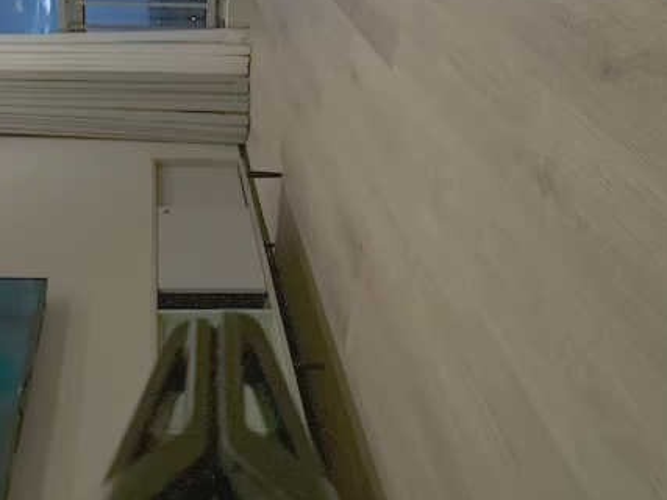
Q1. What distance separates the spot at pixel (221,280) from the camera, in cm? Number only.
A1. 219.6

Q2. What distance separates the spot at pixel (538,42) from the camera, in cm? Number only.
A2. 107.3

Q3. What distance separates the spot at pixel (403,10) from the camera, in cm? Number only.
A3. 160.8

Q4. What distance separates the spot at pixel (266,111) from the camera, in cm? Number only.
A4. 345.7

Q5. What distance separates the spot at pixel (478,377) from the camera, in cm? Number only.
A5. 129.2

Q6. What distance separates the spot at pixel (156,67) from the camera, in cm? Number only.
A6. 366.7

